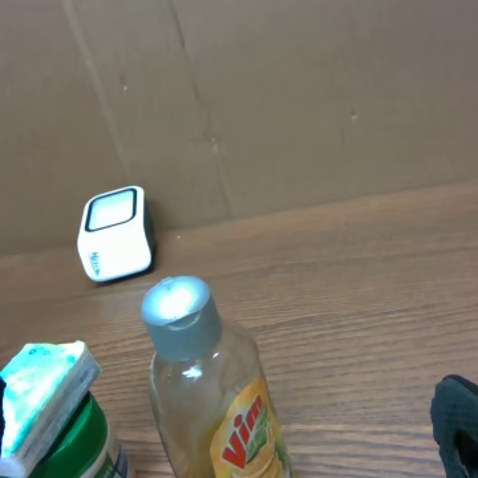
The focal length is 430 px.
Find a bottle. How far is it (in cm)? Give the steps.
Pixel: (211, 402)
Edge pixels: (152, 400), (260, 368)
Size in pixels = sqrt((260 - 152)^2 + (400 - 368)^2) = 113 px
True size: about 5.1 cm
Distance from the camera = focal length * true size / size in pixels = 430 * 5.1 / 113 = 19.4 cm
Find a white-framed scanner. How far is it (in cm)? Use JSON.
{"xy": [117, 227], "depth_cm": 55.5}
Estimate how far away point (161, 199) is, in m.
0.669
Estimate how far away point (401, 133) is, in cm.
55.3
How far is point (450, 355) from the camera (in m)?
0.320
